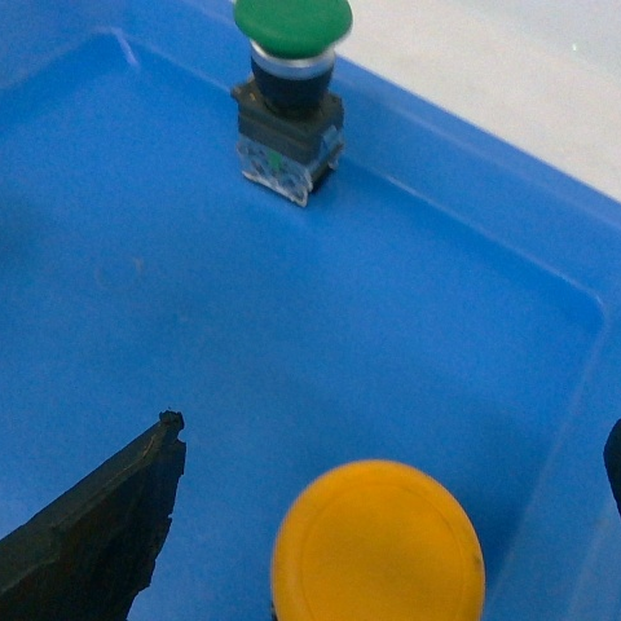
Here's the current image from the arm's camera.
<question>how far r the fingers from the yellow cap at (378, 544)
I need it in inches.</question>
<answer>0.8 inches</answer>
